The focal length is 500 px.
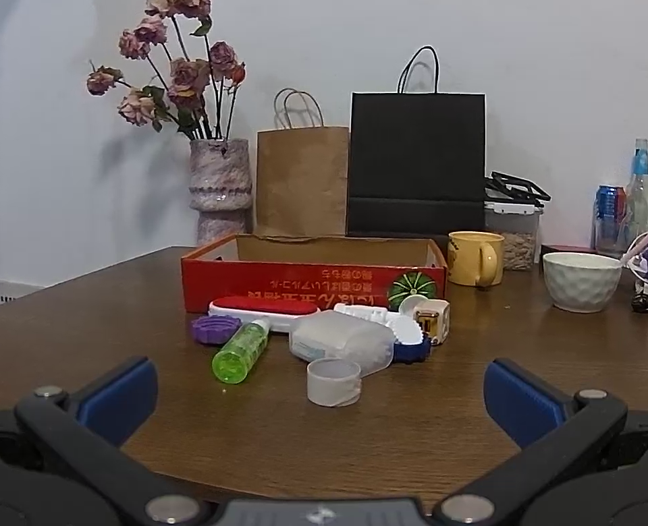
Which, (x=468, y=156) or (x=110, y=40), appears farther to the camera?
(x=110, y=40)

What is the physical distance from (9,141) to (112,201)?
44.7cm

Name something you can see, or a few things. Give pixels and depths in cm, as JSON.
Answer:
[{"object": "brown table", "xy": [86, 351], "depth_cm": 48.3}, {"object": "red box", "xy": [315, 280], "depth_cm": 59.4}, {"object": "bowl", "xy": [582, 281], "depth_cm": 59.9}]

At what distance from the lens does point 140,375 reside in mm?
116

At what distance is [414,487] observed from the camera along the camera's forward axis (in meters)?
0.28

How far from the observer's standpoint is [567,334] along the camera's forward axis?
0.54 m

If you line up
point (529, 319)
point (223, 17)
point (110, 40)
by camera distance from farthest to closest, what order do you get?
point (110, 40)
point (223, 17)
point (529, 319)

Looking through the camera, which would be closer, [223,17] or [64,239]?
[223,17]

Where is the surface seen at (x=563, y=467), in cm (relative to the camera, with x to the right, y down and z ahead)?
(3.6, 3.1, 6.5)

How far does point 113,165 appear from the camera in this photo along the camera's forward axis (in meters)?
1.18

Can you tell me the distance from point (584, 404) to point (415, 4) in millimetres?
1028

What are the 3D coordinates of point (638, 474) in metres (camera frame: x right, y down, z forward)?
(0.045, 0.031, 0.057)

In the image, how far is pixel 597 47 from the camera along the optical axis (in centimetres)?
85.7

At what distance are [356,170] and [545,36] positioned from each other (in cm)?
48.8

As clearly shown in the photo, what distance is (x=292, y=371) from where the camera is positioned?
45.8cm

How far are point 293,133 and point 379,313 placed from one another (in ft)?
1.85

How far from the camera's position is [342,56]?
992mm

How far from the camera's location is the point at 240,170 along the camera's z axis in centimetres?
100.4
